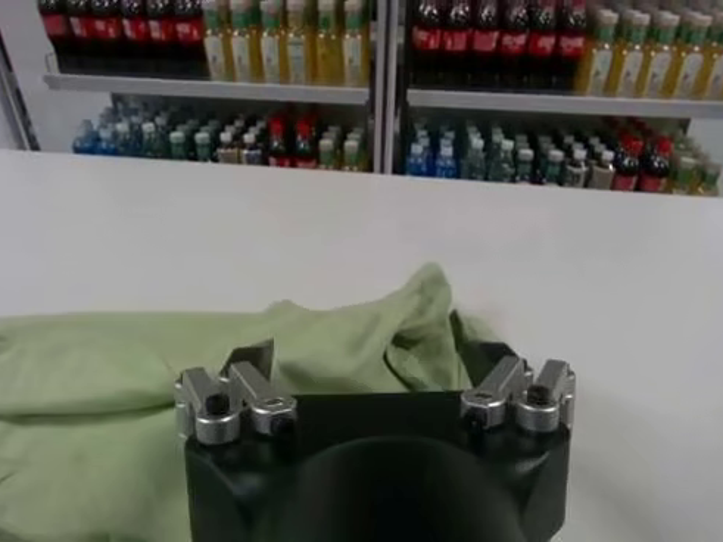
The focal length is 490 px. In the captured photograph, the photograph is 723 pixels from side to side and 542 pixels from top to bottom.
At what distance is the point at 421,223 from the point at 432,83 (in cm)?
91.4

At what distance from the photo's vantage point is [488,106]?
48.37 inches

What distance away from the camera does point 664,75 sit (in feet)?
3.85

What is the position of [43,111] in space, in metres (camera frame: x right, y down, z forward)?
(-0.931, -0.467, 1.461)

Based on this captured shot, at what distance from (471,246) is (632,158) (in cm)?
107.9

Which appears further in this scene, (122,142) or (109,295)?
(122,142)

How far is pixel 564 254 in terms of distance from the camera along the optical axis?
1.359ft

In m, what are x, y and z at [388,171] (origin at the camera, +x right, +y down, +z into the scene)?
(0.068, -0.252, 1.242)

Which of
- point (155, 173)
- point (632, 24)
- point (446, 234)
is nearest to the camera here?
point (446, 234)

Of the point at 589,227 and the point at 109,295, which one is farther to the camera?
the point at 589,227

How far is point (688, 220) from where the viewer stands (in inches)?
18.27

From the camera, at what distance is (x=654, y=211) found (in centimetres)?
47.9

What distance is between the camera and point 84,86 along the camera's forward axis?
132.9 centimetres

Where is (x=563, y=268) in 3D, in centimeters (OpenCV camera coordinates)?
(16.6, -0.2, 39.4)

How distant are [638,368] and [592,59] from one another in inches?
44.21

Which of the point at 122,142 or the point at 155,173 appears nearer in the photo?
the point at 155,173

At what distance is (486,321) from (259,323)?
6.06 inches

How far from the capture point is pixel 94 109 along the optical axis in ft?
5.23

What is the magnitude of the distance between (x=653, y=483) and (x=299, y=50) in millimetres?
1258

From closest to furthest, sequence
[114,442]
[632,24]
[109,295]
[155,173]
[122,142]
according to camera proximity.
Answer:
[114,442] → [109,295] → [155,173] → [632,24] → [122,142]

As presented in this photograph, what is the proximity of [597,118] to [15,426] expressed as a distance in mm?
1550

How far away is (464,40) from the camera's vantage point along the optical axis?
3.942ft

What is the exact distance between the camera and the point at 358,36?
4.016ft
